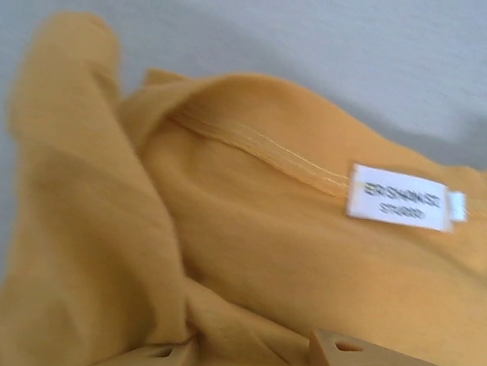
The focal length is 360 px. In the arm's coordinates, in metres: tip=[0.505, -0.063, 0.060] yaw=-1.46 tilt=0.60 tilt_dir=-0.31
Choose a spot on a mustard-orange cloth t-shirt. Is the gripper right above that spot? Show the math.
Mustard-orange cloth t-shirt: pixel (261, 247)
Where the gripper would land: (248, 344)
Error right in the picture ~ 0.005 m
Error up in the picture ~ 0.027 m
Picture right, in the arm's axes = (cos(yaw), sin(yaw)) = (cos(-1.46), sin(-1.46)) = (0.111, -0.994)
Picture up, in the arm's axes = (-sin(yaw), cos(yaw)) = (0.994, 0.111)
Move = error right * picture right + error up * picture up = 0.005 * (0.111, -0.994) + 0.027 * (0.994, 0.111) = (0.027, -0.002) m
Goal = tip + move = (0.505, -0.063) + (0.027, -0.002) = (0.532, -0.065) m
Distance to move = sqrt(0.027**2 + (-0.002)**2) = 0.027 m
Lined up (within 0.02 m)? 0.027 >= 0.02, so no
